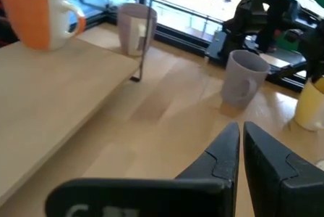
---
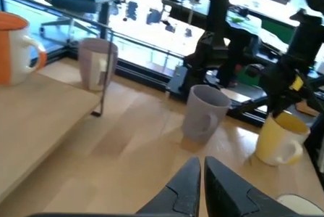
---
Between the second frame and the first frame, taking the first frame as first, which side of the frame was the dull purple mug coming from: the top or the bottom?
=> the top
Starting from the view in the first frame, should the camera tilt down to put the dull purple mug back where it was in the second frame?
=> no
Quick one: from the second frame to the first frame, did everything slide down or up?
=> up
